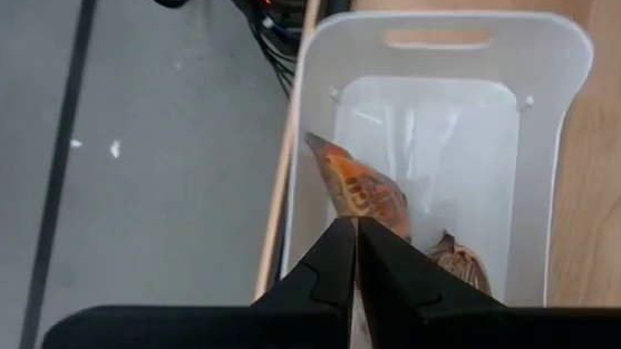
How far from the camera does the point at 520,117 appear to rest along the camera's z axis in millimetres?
229

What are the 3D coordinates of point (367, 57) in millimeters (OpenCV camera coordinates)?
(36, -73, 225)

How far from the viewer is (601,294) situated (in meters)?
0.22

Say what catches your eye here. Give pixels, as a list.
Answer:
- orange foil packet [353,186]

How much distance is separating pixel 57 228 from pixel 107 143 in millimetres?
377

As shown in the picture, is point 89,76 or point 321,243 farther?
point 89,76

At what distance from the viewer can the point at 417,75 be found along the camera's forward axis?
242mm

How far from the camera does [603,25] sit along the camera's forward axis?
0.22 m

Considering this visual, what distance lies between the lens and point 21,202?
4.582 feet

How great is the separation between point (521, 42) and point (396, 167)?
0.10 metres

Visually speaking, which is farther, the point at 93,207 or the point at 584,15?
the point at 93,207

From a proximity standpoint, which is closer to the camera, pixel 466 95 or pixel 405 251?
pixel 405 251

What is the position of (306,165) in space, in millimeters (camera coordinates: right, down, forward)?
(-2, -5, 200)

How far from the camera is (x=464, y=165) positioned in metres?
0.24

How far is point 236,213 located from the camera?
117.7cm

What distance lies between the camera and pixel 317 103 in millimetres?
211

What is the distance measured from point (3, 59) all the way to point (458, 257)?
1.82 m

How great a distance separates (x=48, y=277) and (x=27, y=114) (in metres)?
0.62
